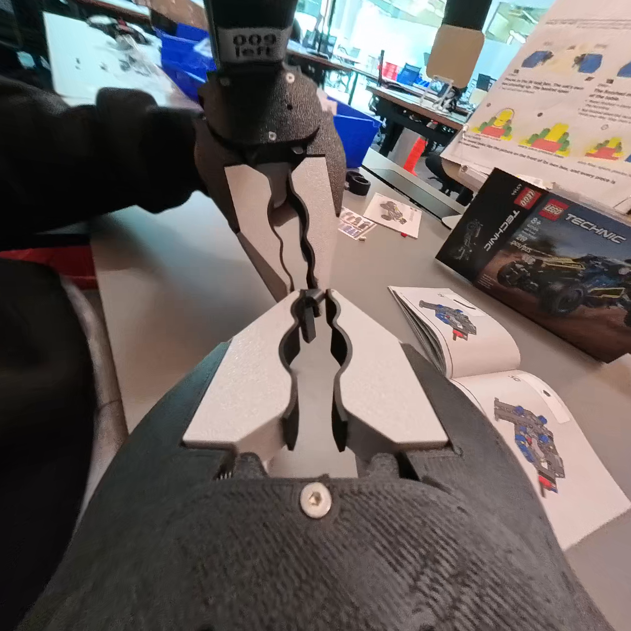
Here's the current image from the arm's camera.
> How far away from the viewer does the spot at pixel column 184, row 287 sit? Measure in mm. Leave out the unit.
260
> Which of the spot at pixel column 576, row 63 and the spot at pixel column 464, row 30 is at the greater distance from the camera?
spot at pixel column 464, row 30
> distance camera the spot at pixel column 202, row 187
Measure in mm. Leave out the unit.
247
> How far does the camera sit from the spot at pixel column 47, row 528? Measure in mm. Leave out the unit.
139
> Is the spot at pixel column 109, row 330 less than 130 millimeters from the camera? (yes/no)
No
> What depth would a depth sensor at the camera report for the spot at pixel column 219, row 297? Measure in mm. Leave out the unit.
263
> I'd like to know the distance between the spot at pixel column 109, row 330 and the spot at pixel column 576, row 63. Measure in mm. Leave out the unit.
696
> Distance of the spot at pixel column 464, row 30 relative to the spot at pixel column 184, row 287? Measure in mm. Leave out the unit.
2194
